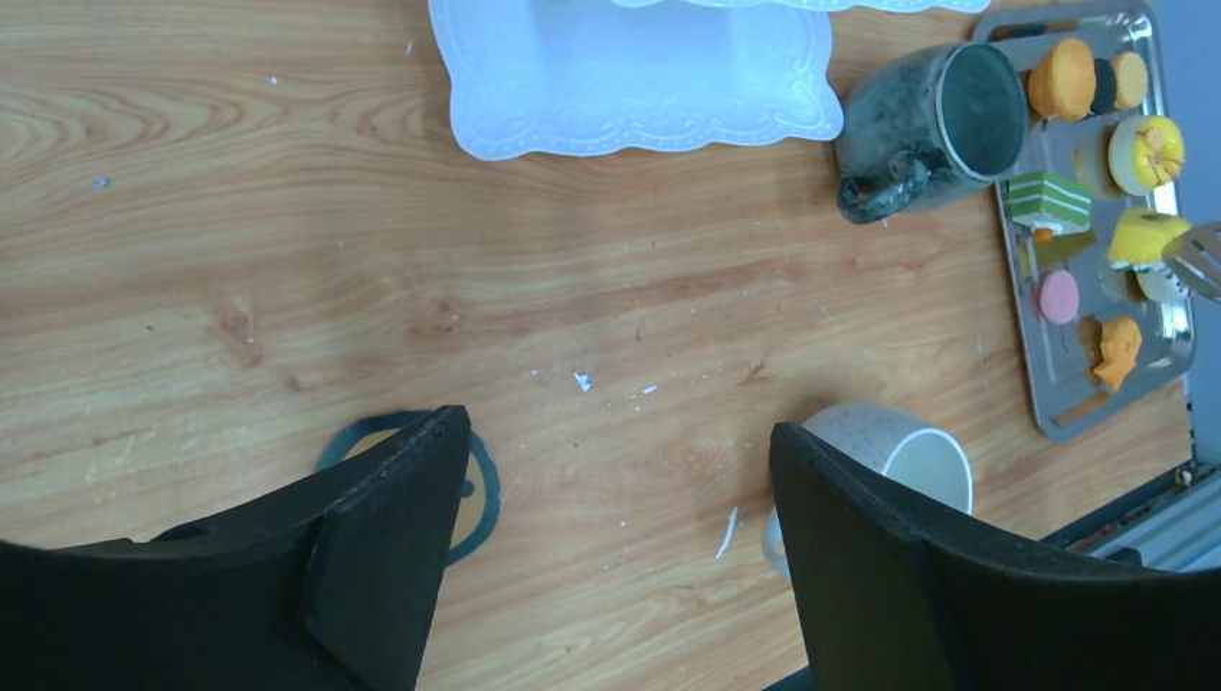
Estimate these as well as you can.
Which direction, right or left, is a sideways-moving arm going if it passes over the dark mug before the iced yellow donut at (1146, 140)?
right
Between the claim that the iced yellow donut is further left than the dark mug and the claim that the dark mug is further left than the iced yellow donut, which is correct, the second claim or the first claim?
the second claim
Sorting objects by depth in ascending order, with depth measured from the camera, which comes last, the dark mug or the iced yellow donut?
the iced yellow donut
If this photo were converted to a disparity image with closer points shown lighter, which would be darker, the iced yellow donut or the dark mug?
the iced yellow donut
